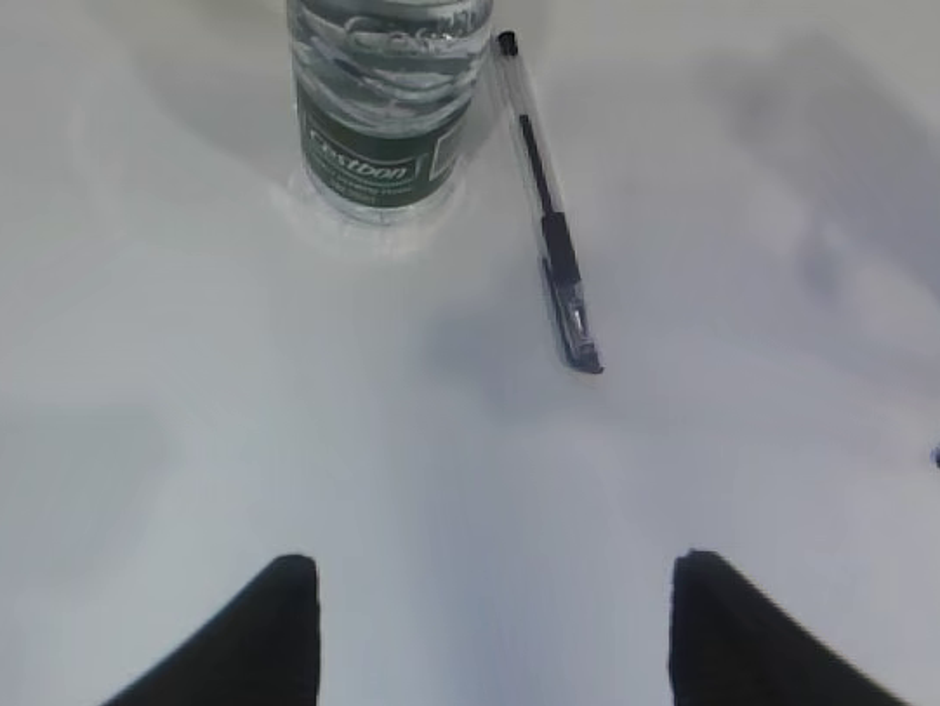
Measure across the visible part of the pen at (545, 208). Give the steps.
Physical span ≈ 15.1 cm
Opposite edges: (502, 34), (587, 373)
Span in pixels = √((587 − 502)² + (373 − 34)²) = 349 px
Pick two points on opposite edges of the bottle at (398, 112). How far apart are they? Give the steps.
Physical span ≈ 5.5 cm
Opposite edges: (297, 112), (464, 112)
Span in pixels = 464 − 297 = 167 px
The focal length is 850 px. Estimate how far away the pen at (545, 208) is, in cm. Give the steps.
Depth = focal length × physical span / span in pixels = 850 × 15.1 / 349 = 36.8 cm
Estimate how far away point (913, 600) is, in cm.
34.3
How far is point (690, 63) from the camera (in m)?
0.381
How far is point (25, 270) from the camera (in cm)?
31.9
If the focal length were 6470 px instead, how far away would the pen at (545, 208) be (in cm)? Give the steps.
Depth = focal length × physical span / span in pixels = 6470 × 15.1 / 349 = 279.9 cm
